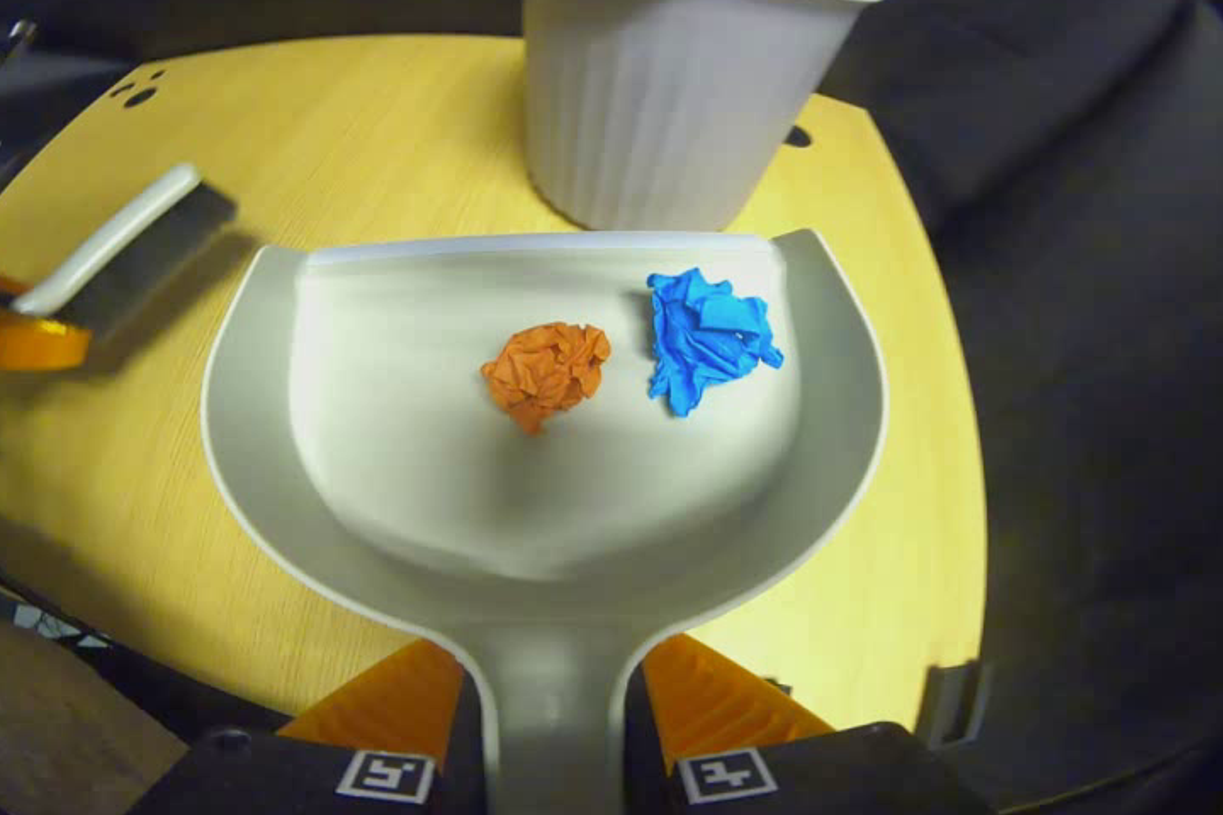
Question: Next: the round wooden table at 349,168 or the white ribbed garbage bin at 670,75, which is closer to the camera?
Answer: The white ribbed garbage bin is closest.

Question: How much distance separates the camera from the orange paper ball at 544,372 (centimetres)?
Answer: Maybe 18.2 cm.

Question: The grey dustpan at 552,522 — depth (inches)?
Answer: 6.5 in, roughly.

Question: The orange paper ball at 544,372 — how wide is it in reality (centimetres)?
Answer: Something like 4.6 cm.

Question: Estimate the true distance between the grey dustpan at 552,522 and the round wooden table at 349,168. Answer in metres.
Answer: Around 0.313 m, point to point.

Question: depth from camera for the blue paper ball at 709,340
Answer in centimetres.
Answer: It's roughly 17.7 cm from the lens.

